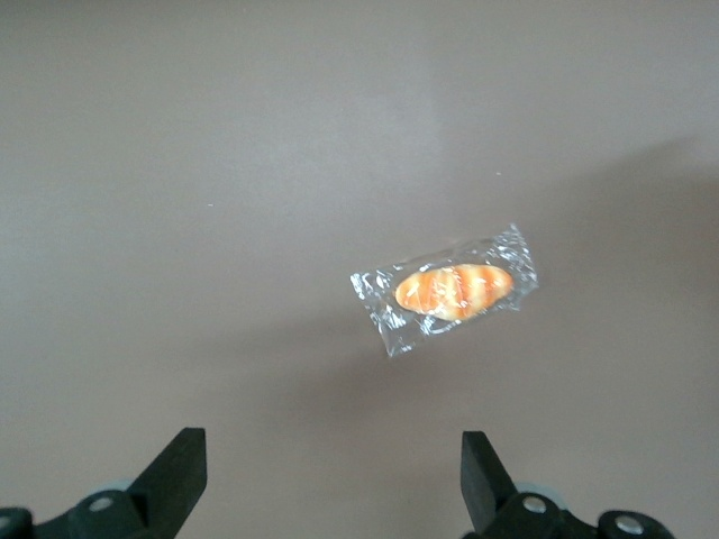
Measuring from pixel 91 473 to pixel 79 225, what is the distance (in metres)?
0.313

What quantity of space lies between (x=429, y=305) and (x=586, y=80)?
317 millimetres

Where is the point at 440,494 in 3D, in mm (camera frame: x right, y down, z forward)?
(102, 285, 563)

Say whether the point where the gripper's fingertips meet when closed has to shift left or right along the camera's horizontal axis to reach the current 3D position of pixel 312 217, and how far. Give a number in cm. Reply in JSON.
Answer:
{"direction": "left", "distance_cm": 4.6}

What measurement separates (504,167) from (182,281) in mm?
404

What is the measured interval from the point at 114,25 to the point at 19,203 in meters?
0.230

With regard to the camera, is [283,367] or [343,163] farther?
[283,367]

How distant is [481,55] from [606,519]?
50.6 centimetres

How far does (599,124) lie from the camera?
0.506m

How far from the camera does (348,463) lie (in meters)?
0.555

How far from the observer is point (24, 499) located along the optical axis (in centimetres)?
55.1

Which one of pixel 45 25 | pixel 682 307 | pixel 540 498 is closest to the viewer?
pixel 540 498

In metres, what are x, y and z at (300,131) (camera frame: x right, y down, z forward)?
(-0.071, -0.165, 0.498)

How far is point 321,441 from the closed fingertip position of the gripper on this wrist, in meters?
0.421

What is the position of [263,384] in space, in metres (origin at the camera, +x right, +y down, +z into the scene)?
(-0.123, 0.135, 0.539)

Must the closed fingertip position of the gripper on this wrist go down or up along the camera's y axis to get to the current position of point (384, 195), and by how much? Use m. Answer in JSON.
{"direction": "up", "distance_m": 0.146}

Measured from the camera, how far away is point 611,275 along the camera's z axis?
53.1 centimetres

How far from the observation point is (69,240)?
0.508 metres

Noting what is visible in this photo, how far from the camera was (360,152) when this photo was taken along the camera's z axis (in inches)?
19.79

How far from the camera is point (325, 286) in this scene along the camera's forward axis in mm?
524

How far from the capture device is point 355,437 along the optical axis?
1.809 feet

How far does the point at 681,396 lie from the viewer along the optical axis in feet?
1.817

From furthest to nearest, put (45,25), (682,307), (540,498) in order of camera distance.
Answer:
(682,307) > (45,25) > (540,498)

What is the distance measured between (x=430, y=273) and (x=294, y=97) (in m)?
0.255

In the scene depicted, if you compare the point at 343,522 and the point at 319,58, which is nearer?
the point at 319,58

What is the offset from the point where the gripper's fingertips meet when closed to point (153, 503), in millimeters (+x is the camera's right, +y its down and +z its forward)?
(-42, 7, -51)

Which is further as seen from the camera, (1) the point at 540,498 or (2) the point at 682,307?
(2) the point at 682,307
